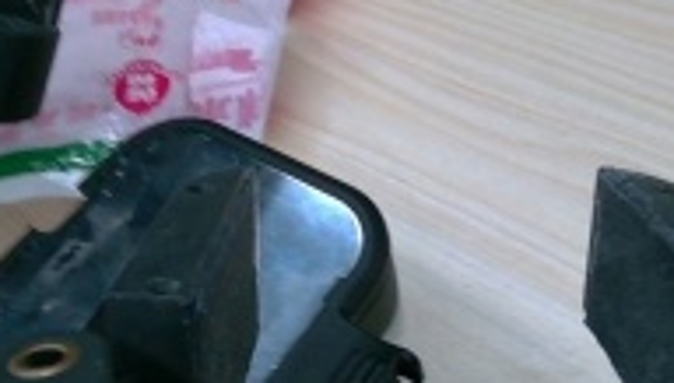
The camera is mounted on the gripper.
Q1. Judging from the image, how far is the surface at (x=226, y=381) from the point at (x=310, y=237)? (in inches) Number only.
A1. 2.8

Q2. Let me know whether the surface at (x=159, y=57) is farther from the camera than 5 inches.
A2. Yep

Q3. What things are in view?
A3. A printed plastic bag, a black rounded part with a shiny surface and a brass-coloured ring, and other dark pieces at the edges, over a pale wood-grain surface.

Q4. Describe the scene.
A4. A close, slightly blurry view shows dark parts over a pale surface with a wood-like grain. A whitish plastic bag with pink printing and a green stripe lies at the upper left. A black rounded frame with a reflective area fills much of the lower left, and a dark angular piece comes in from the right.

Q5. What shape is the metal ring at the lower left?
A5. Round, with a hole in the middle.

